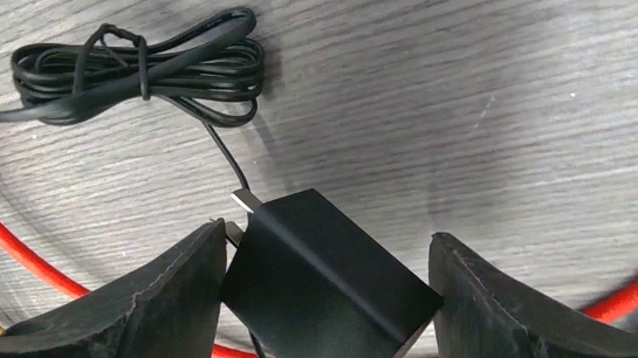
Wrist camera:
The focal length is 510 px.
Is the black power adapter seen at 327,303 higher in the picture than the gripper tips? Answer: No.
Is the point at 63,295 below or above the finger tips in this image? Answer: In the image, the point at 63,295 is below the finger tips.
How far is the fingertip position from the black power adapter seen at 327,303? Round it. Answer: About 3cm from the black power adapter seen at 327,303.
